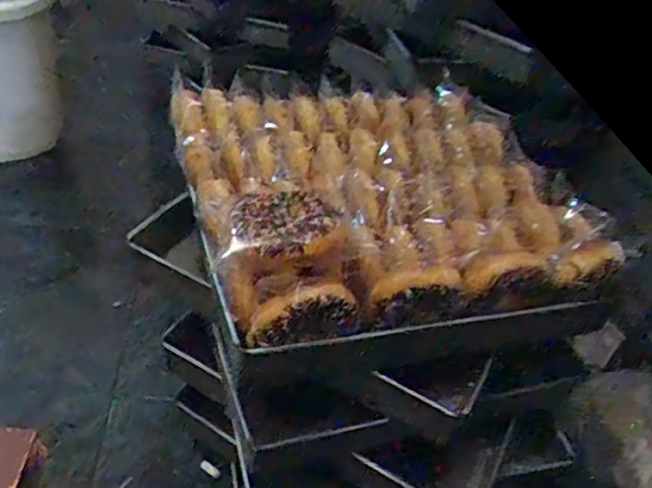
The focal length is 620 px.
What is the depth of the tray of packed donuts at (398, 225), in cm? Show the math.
Endpoints: (196, 213), (608, 216)
Actual size ≈ 43.0 cm
Size in the image = √((608 − 196)² + (216 − 213)²) = 412 px
Distance from the camera = focal length × actual size ÷ size in the image = 620 × 43.0 ÷ 412 = 64.7 cm
